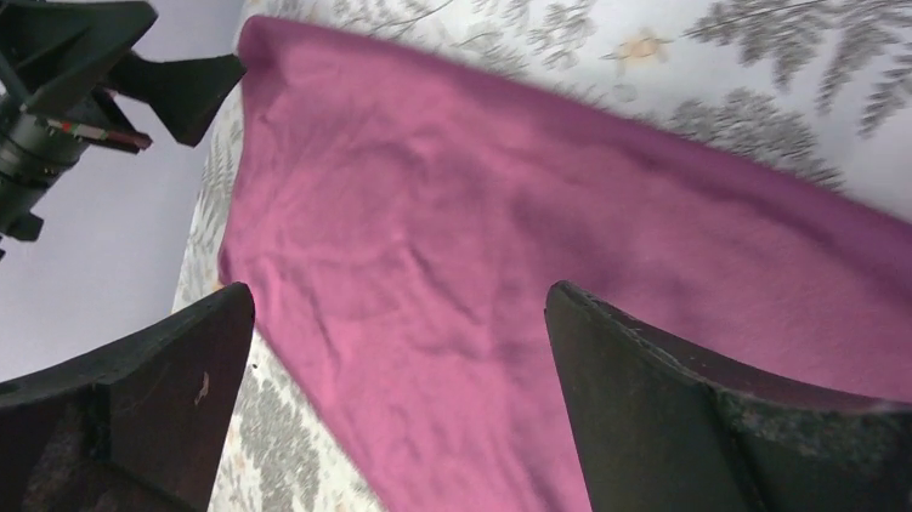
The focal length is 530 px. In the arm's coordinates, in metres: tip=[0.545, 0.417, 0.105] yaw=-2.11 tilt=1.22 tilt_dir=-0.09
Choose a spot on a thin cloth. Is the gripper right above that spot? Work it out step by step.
Thin cloth: at (445, 189)
Where the gripper would land: (586, 291)
Error right in the picture ≈ -0.078 m
Error up in the picture ≈ 0.054 m
Picture right, in the arm's axes = (cos(yaw), sin(yaw)) = (cos(-2.11), sin(-2.11)) = (-0.513, -0.858)
Picture up, in the arm's axes = (-sin(yaw), cos(yaw)) = (0.858, -0.513)
Move = error right · picture right + error up · picture up = -0.078 · (-0.513, -0.858) + 0.054 · (0.858, -0.513) = (0.086, 0.039) m
Goal = tip + move = (0.545, 0.417) + (0.086, 0.039) = (0.631, 0.456) m
Length of the move = √(0.086² + 0.039²) = 0.094 m
Lined up (within 0.02 m)? 0.094 ≥ 0.02, so no
